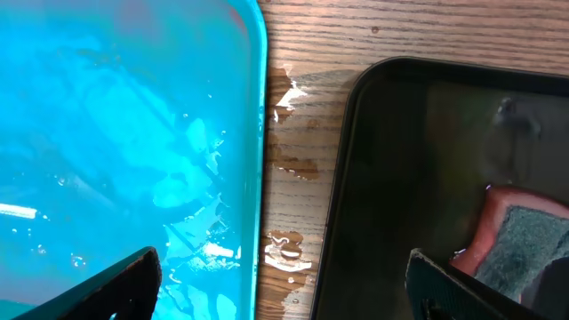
I need to know whether the trays at (222,244) is less than 30 centimeters from the hand's fingertips. Answer yes or no.
Yes.
Gripper tips nearest to the black tray at (400,179) or the sponge at (520,240)?
The black tray.
